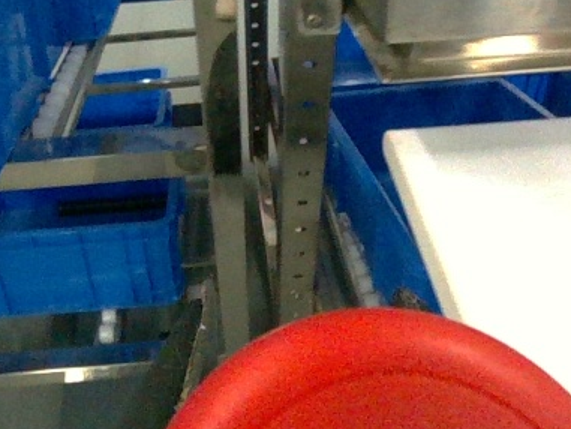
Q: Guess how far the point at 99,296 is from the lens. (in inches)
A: ~37.8 inches.
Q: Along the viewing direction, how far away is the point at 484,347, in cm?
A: ~7.5 centimetres.
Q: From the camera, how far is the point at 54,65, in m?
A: ~0.776 metres.
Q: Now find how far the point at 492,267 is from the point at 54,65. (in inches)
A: ~24.1 inches.
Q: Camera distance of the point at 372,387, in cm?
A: ~7.5 centimetres.
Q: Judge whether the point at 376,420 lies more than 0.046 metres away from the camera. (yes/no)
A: Yes.
